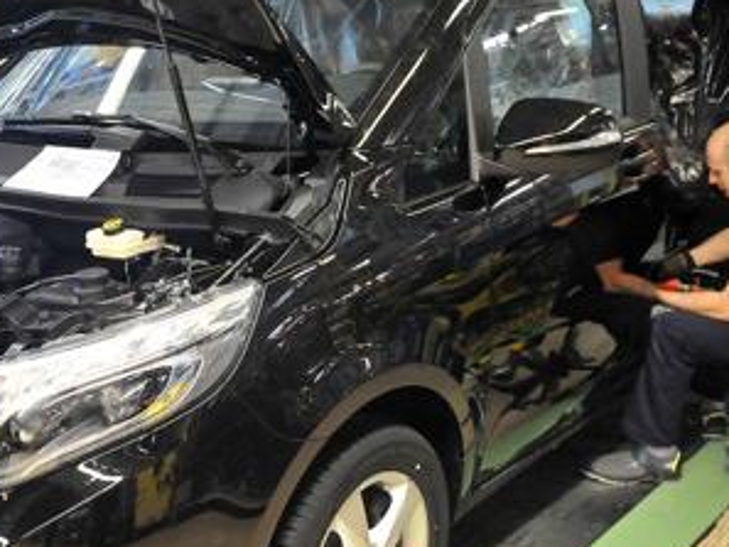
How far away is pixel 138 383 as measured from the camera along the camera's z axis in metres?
1.84

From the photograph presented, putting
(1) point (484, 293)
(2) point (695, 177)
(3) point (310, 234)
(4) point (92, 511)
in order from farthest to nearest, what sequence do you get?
(2) point (695, 177) → (1) point (484, 293) → (3) point (310, 234) → (4) point (92, 511)

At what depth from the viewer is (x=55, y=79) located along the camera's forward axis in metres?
2.91

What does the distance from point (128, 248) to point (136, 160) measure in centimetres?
39

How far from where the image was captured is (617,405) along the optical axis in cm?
360

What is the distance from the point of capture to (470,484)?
8.63 feet

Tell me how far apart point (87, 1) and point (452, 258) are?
0.95m

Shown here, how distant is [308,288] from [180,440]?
40 centimetres

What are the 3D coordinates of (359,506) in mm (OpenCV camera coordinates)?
(-11, 466, 2214)

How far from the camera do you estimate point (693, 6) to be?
4.78 metres

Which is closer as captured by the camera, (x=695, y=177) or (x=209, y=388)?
(x=209, y=388)

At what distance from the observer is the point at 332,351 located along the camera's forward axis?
2.06m

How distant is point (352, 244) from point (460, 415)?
55 cm

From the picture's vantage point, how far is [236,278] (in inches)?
79.0

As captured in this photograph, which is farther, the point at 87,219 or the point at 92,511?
the point at 87,219

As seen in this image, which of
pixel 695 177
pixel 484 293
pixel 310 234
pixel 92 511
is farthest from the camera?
pixel 695 177

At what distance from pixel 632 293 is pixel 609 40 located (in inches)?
28.7

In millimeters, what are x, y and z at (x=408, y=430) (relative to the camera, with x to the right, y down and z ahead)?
(89, 326, 2317)

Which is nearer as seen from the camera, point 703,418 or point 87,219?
point 87,219

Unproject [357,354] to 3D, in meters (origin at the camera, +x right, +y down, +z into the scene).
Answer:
(-0.02, 0.15, 2.11)

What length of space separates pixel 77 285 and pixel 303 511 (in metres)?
0.61

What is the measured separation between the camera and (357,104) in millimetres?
2399

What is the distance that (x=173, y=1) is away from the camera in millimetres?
2148
